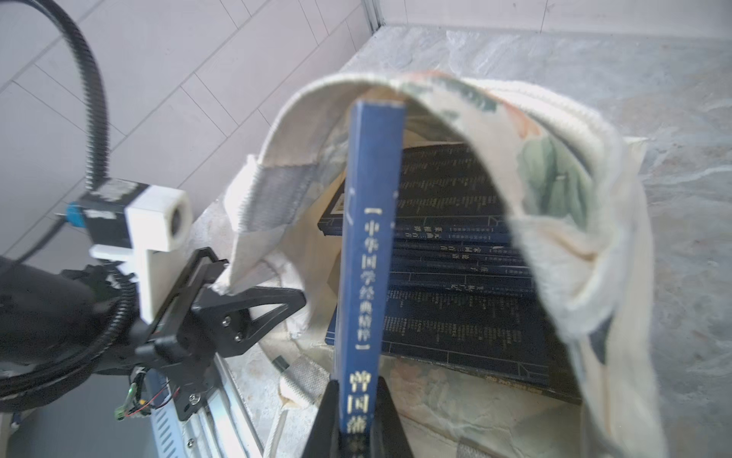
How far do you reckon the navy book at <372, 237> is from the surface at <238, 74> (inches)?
26.1 inches.
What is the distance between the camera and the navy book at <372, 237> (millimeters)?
58 millimeters.
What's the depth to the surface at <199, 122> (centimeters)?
56.0 centimeters.
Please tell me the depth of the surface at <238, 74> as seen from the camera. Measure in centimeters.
56.4 centimeters.
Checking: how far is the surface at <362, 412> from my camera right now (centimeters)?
6.9 centimeters.
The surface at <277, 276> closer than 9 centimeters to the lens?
No.
